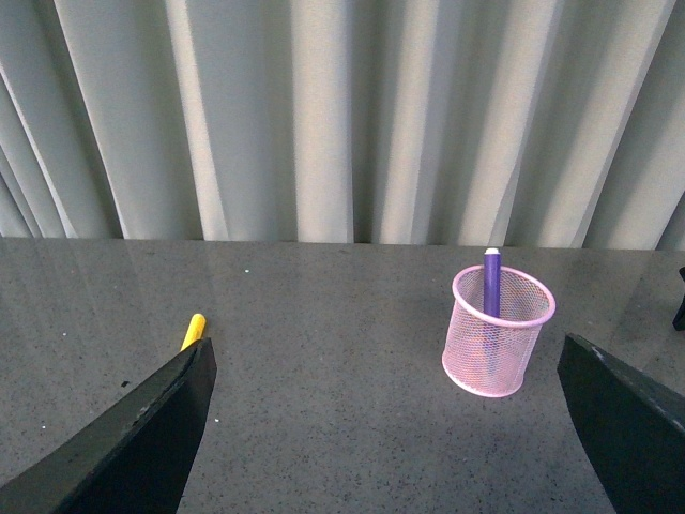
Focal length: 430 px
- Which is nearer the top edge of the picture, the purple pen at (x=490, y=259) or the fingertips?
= the purple pen at (x=490, y=259)
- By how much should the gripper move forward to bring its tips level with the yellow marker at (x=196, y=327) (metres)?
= 0.291
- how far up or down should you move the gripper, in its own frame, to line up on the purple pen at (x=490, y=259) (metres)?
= down: 0.131
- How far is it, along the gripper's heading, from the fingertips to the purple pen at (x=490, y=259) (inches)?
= 10.9
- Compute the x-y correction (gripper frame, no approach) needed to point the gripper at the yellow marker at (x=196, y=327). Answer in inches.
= left: 6.6, down: 8.8
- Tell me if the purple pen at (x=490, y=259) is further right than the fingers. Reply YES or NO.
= YES
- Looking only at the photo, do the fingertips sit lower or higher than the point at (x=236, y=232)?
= lower
